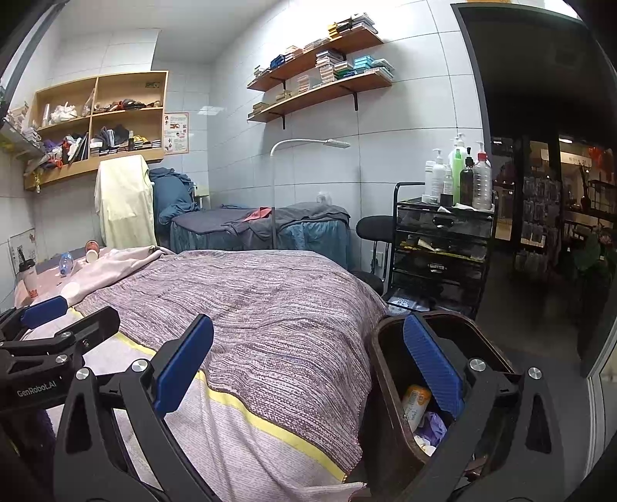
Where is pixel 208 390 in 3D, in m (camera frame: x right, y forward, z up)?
(-0.092, 0.174, -0.128)

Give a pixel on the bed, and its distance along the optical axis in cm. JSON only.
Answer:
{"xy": [269, 309], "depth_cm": 37.1}

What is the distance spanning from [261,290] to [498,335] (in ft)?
5.342

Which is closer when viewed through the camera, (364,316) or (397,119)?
(364,316)

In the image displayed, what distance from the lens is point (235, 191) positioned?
243.6 centimetres

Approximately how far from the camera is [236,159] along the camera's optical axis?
2.316 metres

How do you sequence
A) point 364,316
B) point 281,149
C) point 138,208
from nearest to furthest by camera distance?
point 364,316 < point 138,208 < point 281,149

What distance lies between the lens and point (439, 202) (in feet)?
2.258

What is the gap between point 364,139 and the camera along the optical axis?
125.6cm

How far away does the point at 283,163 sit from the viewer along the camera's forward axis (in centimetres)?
179.8

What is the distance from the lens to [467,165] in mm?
626

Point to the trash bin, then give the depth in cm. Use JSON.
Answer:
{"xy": [385, 386], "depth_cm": 25.1}

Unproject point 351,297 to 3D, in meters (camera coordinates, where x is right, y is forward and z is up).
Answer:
(0.069, 0.388, -0.079)

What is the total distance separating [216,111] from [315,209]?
2322 mm

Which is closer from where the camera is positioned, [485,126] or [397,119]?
[485,126]

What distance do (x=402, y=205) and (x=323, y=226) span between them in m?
0.493

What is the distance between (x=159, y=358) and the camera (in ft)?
0.234

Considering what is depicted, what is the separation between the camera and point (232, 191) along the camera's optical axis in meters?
2.492

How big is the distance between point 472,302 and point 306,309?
0.612 meters
